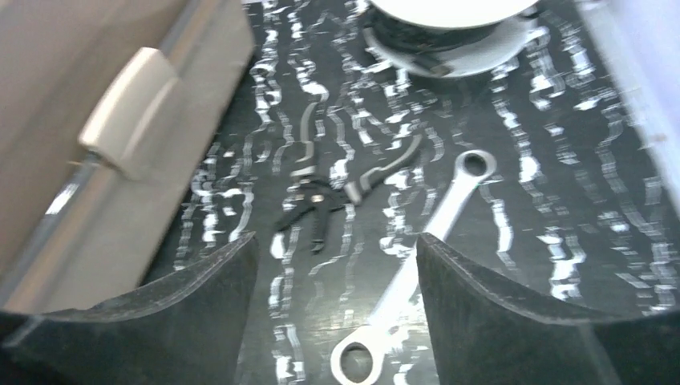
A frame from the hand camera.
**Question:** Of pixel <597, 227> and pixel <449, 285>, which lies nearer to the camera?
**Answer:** pixel <449, 285>

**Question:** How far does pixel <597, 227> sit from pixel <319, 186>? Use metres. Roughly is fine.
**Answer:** 0.24

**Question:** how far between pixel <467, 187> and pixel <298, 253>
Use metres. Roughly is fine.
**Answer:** 0.16

